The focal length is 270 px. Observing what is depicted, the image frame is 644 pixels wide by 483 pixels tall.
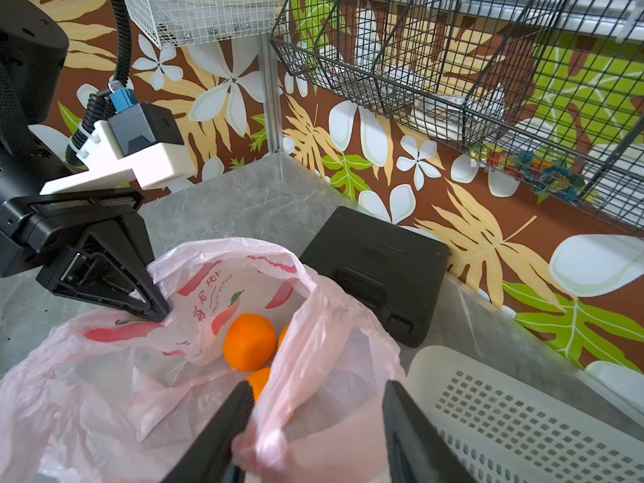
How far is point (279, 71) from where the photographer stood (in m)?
0.731

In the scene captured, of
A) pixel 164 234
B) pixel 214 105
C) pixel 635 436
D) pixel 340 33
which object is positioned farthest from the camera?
pixel 214 105

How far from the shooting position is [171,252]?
0.211m

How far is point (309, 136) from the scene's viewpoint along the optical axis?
0.745 metres

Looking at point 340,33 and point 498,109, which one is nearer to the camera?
point 498,109

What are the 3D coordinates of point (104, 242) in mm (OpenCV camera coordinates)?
(-154, 1, 188)

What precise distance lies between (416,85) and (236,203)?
17.92 inches

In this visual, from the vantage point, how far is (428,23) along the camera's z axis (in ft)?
1.296

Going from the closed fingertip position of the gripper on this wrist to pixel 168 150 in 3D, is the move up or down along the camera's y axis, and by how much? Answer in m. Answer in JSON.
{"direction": "up", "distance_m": 0.104}

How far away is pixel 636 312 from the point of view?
35.8 centimetres

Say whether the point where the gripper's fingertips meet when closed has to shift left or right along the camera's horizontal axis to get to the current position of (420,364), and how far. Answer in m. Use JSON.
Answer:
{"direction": "right", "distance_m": 0.116}

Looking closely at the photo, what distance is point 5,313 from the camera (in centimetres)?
45.7

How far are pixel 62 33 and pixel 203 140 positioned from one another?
0.574 metres

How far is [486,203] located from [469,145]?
0.664 ft

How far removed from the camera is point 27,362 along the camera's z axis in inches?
6.72

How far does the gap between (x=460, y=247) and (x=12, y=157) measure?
1.938 feet

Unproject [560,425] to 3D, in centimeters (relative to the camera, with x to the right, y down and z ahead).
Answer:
(25.2, 18.2, 29.2)

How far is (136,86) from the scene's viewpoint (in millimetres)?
574

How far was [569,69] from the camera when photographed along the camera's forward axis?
0.307m

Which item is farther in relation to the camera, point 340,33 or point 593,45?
point 340,33

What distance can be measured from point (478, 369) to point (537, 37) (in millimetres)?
363

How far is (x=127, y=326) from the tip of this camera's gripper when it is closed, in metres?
0.194

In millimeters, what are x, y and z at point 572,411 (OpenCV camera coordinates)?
(260, 165, 286)

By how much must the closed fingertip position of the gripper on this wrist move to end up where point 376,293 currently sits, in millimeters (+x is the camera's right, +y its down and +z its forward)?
(90, 29, 352)

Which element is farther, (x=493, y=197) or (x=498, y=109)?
(x=493, y=197)

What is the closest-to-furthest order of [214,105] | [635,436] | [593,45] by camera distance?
[593,45] → [635,436] → [214,105]

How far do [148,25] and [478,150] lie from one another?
53.6 centimetres
